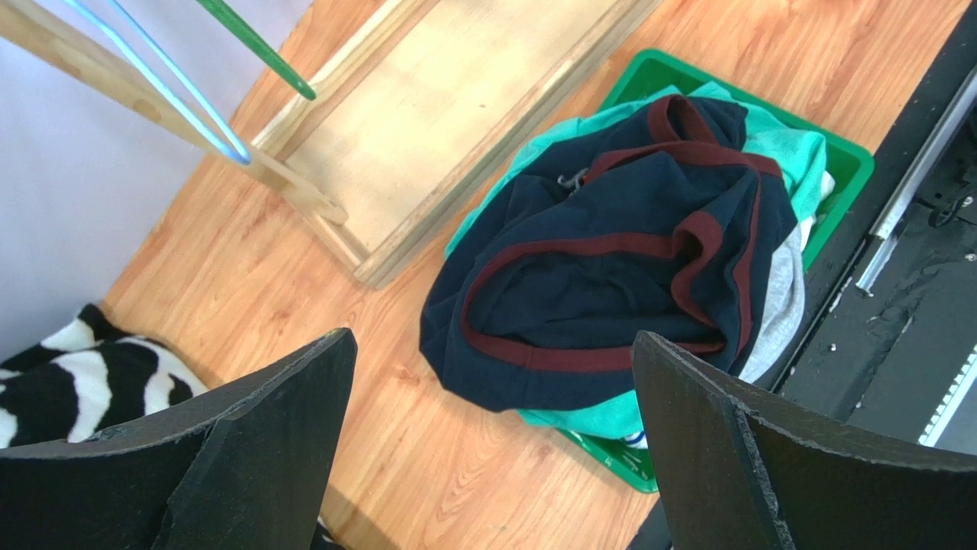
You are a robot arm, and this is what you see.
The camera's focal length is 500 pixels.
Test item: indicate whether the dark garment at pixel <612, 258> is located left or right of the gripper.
right
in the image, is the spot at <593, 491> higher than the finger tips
no
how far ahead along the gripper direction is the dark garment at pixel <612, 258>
roughly 17.7 centimetres
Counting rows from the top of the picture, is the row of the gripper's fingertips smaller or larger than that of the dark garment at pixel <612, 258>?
larger
